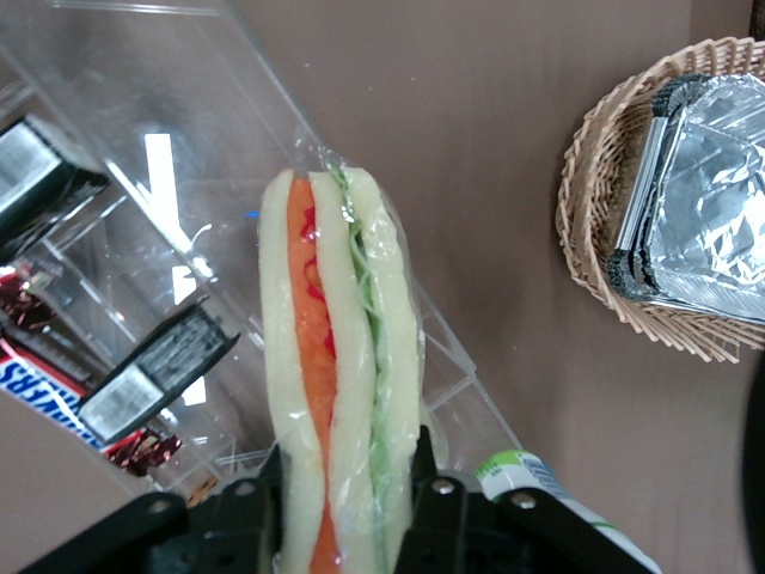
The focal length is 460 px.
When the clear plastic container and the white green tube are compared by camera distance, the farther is the clear plastic container.
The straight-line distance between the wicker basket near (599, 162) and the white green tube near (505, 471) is two hundred thirty-six millimetres.
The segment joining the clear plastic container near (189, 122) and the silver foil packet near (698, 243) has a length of three hundred ninety millimetres.
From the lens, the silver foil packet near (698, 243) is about three hundred fifty-six millimetres away.
